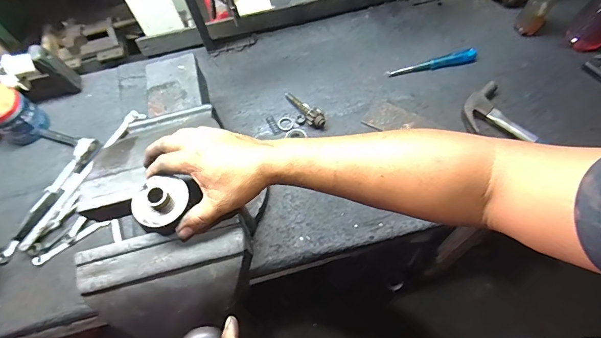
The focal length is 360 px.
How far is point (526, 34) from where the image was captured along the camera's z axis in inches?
33.82

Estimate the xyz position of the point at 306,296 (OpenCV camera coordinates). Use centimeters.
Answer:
(2.4, 48.0, 136.5)

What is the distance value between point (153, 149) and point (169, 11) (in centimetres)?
70.3

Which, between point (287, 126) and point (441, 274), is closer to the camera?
point (287, 126)

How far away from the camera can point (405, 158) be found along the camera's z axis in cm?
37.7

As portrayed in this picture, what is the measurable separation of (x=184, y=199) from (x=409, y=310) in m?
1.165

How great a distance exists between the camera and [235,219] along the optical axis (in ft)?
1.420

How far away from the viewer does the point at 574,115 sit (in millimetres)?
761

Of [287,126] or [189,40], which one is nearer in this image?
[287,126]

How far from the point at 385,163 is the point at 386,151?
0.015m

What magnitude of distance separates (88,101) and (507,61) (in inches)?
39.02

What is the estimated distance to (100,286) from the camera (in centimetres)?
41.2

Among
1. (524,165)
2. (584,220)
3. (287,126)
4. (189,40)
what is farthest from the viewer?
(189,40)

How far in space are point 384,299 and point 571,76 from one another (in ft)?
2.996

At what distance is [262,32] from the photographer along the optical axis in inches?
36.82

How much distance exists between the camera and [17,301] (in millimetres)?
680

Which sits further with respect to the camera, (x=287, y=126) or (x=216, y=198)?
(x=287, y=126)

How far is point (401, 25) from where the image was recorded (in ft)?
2.996

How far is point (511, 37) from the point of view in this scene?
2.827 feet

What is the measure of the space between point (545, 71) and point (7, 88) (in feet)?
3.828

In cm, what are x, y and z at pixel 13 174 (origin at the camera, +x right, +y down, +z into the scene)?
(-63.1, 1.2, 80.0)

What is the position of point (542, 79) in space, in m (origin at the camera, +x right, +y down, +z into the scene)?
(0.533, -0.198, 0.801)

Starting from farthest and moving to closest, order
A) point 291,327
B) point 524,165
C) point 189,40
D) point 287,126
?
point 291,327 > point 189,40 > point 287,126 > point 524,165
